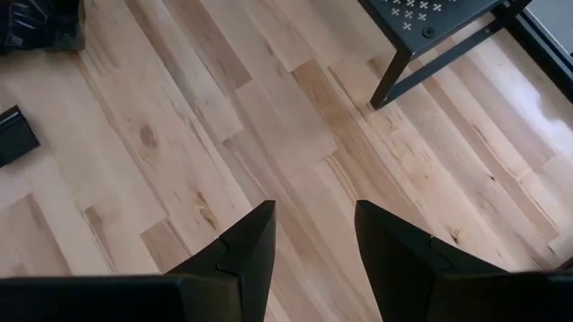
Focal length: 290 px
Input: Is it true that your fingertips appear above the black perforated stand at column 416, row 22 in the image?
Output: No
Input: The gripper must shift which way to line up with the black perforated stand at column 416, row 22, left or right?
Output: Right
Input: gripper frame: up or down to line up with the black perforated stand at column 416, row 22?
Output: Up
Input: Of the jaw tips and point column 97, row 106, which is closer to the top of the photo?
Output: Point column 97, row 106
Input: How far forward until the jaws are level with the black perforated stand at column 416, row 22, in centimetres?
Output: 16.9 cm
